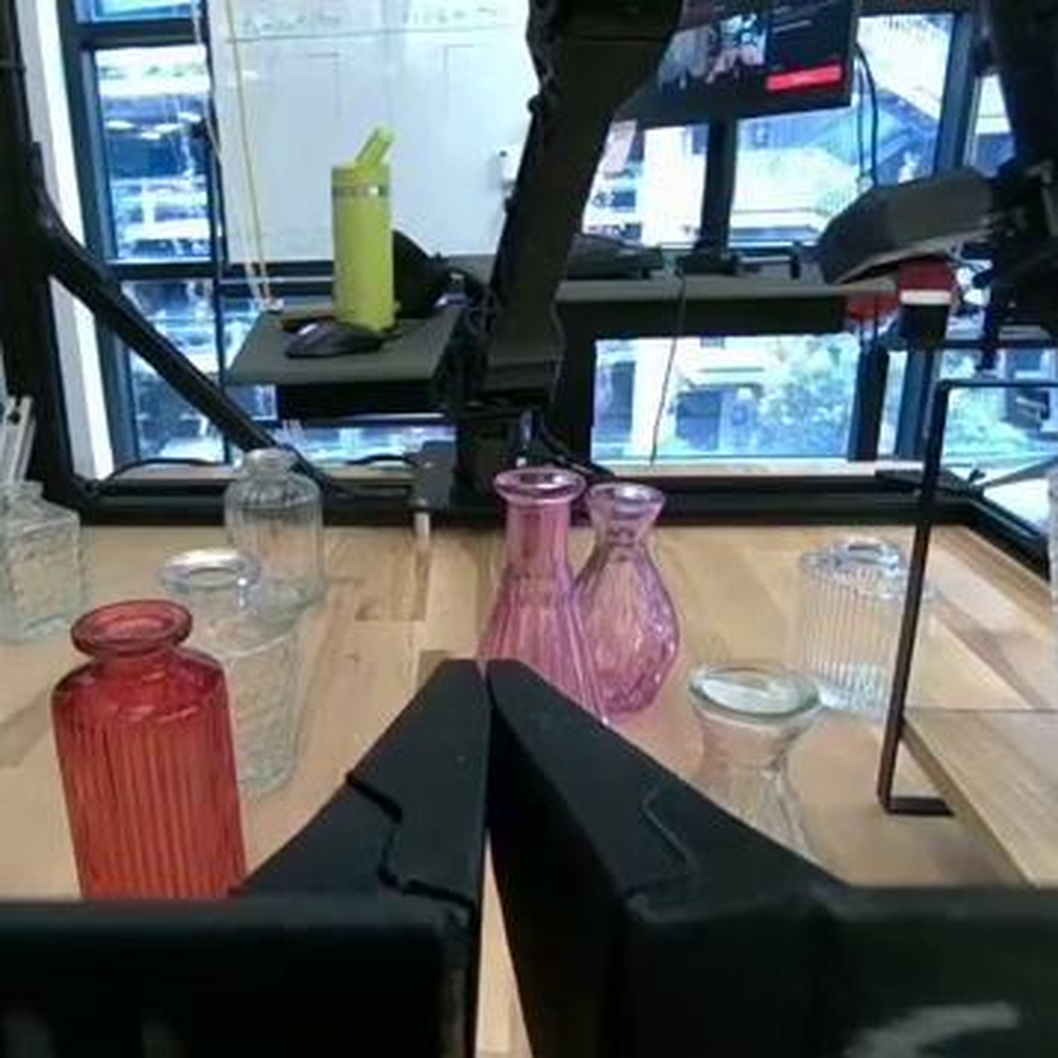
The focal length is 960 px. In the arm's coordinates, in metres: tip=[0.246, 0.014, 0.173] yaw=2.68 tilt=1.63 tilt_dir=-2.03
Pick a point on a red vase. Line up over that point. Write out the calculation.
Red vase: pixel (137, 707)
Where the gripper would land: below the picture
Error right in the picture ≈ -0.087 m
Error up in the picture ≈ 0.146 m
Picture right, in the arm's axes = (cos(yaw), sin(yaw)) = (cos(2.68), sin(2.68)) = (-0.895, 0.445)
Picture up, in the arm's axes = (-sin(yaw), cos(yaw)) = (-0.445, -0.895)
Move = error right × picture right + error up × picture up = -0.087 × (-0.895, 0.445) + 0.146 × (-0.445, -0.895) = (0.013, -0.169) m
Goal = tip + move = (0.246, 0.014) + (0.013, -0.169) = (0.259, -0.155) m
Distance to move = √(0.013² + (-0.169)²) = 0.169 m
Lined up already (within 0.02 m)? 0.169 ≥ 0.02, so no
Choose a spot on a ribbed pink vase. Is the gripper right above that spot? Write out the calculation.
Ribbed pink vase: pixel (533, 633)
Where the gripper would land: below the picture
Error right in the picture ≈ 0.040 m
Error up in the picture ≈ 0.256 m
Picture right, in the arm's axes = (cos(yaw), sin(yaw)) = (cos(2.68), sin(2.68)) = (-0.895, 0.445)
Picture up, in the arm's axes = (-sin(yaw), cos(yaw)) = (-0.445, -0.895)
Move = error right × picture right + error up × picture up = 0.040 × (-0.895, 0.445) + 0.256 × (-0.445, -0.895) = (-0.150, -0.211) m
Goal = tip + move = (0.246, 0.014) + (-0.150, -0.211) = (0.096, -0.197) m
Distance to move = √((-0.150)² + (-0.211)²) = 0.259 m
Lined up (within 0.02 m)? 0.259 ≥ 0.02, so no
